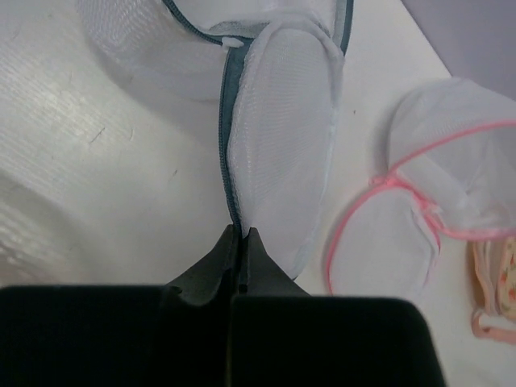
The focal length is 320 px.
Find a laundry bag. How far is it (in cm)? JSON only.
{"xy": [448, 185], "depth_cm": 34.4}
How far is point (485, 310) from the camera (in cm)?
47.1
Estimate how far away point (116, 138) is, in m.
0.245
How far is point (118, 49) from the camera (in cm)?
23.4
